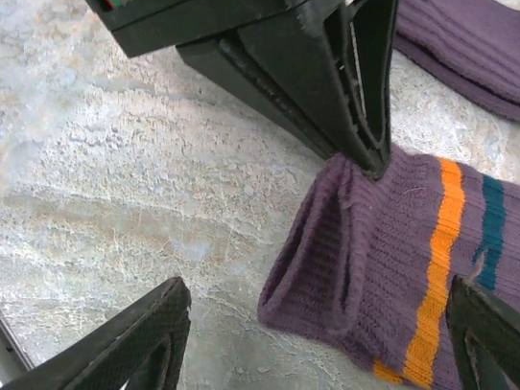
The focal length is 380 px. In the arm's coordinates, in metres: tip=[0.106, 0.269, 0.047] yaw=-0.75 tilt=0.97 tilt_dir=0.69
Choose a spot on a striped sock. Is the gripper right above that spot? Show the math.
Striped sock: pixel (403, 246)
Spot straight below the gripper: (298, 314)
Gap right in the image ≈ 0.037 m
Gap up in the image ≈ 0.023 m
Image right, in the arm's axes = (cos(yaw), sin(yaw)) = (cos(-0.75), sin(-0.75)) = (0.732, -0.682)
Image up, in the arm's axes = (-sin(yaw), cos(yaw)) = (0.682, 0.732)
Move = gap right × image right + gap up × image up = 0.037 × (0.732, -0.682) + 0.023 × (0.682, 0.732) = (0.043, -0.008) m
Goal = tip + move = (0.106, 0.269) + (0.043, -0.008) = (0.149, 0.261) m
Distance to move = √(0.043² + (-0.008)²) = 0.044 m
Lined up (within 0.02 m)? 0.044 ≥ 0.02, so no
